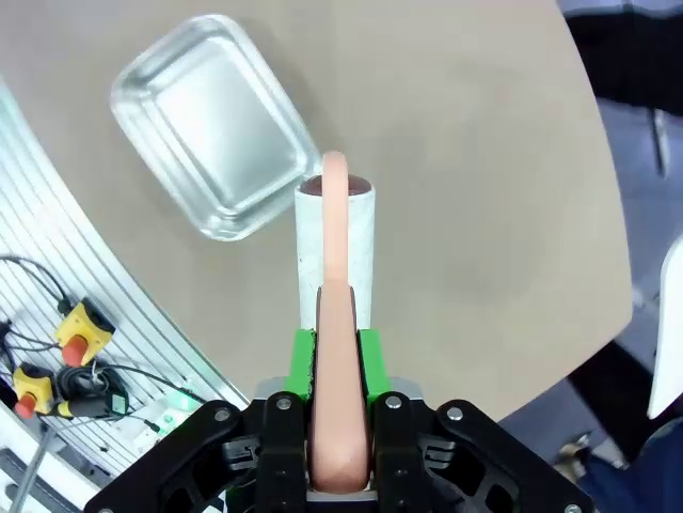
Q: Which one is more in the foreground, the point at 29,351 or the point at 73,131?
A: The point at 73,131
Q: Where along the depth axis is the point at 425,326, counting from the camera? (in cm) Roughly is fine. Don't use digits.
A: Forty-eight centimetres
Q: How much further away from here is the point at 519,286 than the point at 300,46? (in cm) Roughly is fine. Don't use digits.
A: Fifteen centimetres
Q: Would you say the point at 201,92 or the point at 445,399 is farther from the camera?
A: The point at 445,399
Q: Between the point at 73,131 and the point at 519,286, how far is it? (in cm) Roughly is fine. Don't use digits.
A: Fifty-eight centimetres
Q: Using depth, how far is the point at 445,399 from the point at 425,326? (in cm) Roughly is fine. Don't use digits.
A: Fifteen centimetres
